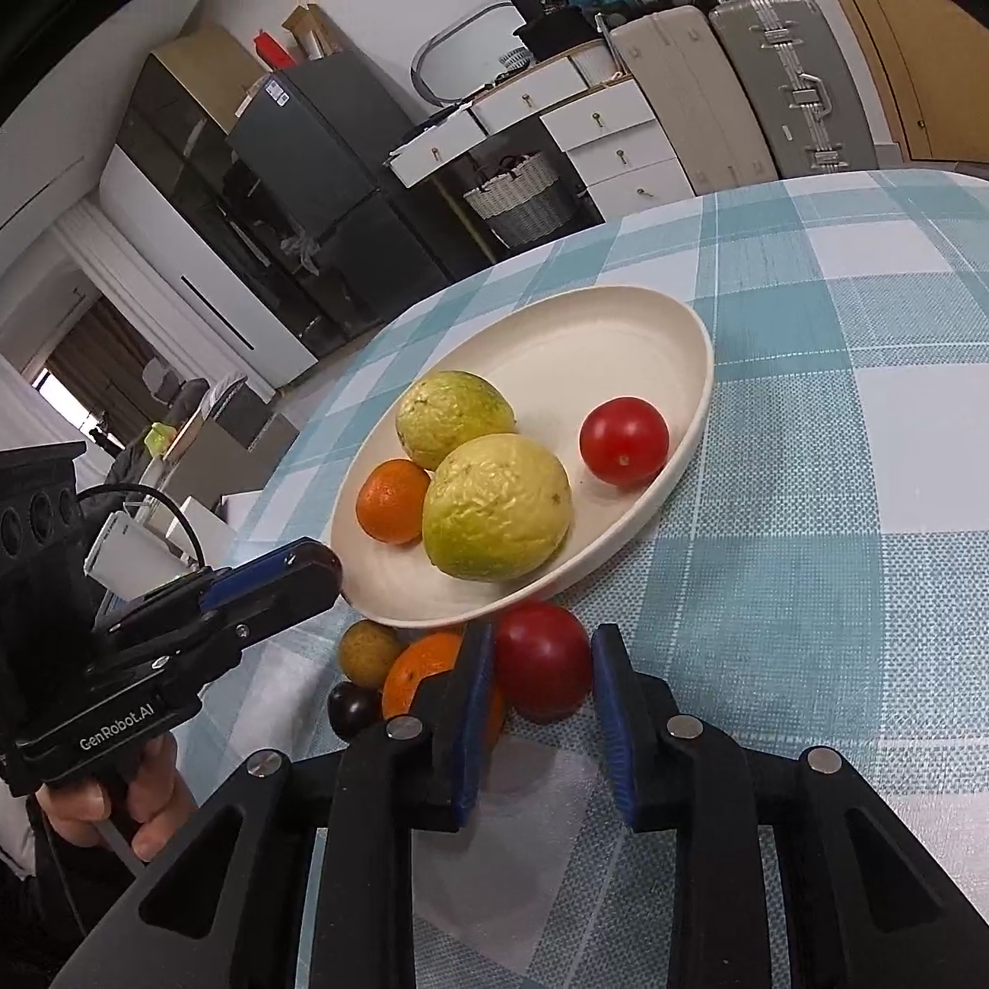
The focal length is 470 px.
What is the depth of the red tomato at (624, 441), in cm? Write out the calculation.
Real size: about 3.0 cm
Opposite edges: (604, 482), (645, 401)
Size in the image = sqrt((645 - 604)^2 + (482 - 401)^2) = 91 px
Distance = focal length * real size / size in the image = 470 * 3.0 / 91 = 15.5 cm
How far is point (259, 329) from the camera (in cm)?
249.5
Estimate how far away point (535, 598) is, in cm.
13.4
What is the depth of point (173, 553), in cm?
81.1
